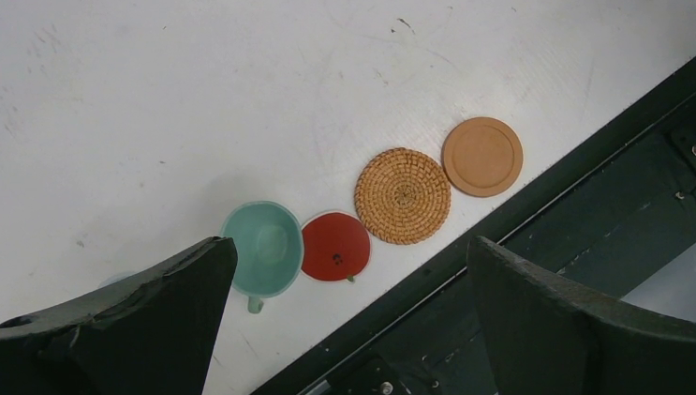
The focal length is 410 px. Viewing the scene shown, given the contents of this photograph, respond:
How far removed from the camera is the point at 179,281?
4.15 inches

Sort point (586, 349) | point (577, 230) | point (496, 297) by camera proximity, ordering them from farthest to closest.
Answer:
point (577, 230)
point (496, 297)
point (586, 349)

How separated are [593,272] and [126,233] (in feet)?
1.758

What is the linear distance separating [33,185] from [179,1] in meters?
0.275

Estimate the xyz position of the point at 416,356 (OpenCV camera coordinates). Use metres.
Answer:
(0.078, 0.179, 0.459)

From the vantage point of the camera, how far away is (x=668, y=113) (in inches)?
18.26

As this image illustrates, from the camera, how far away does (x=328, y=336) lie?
1.527 feet

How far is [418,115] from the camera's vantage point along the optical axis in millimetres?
463

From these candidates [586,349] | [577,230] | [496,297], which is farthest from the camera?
[577,230]

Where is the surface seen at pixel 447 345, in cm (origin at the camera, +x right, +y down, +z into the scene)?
(11.2, 16.7, 45.8)

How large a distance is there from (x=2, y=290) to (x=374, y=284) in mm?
435

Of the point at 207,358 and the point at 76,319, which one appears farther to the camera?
the point at 207,358

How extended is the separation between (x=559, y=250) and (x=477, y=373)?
168mm

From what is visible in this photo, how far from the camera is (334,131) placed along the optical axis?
465 mm

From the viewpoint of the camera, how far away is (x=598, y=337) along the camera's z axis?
0.229 ft

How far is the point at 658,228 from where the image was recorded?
452 millimetres

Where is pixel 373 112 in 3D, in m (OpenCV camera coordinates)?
(0.029, -0.097, 0.465)

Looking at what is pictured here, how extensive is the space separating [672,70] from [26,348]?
1.973ft

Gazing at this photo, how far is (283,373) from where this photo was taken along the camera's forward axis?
0.466 metres

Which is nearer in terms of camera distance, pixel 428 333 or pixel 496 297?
pixel 496 297

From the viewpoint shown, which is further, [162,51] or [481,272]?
[162,51]

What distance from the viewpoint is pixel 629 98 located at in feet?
1.500

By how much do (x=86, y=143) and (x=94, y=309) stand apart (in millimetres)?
475
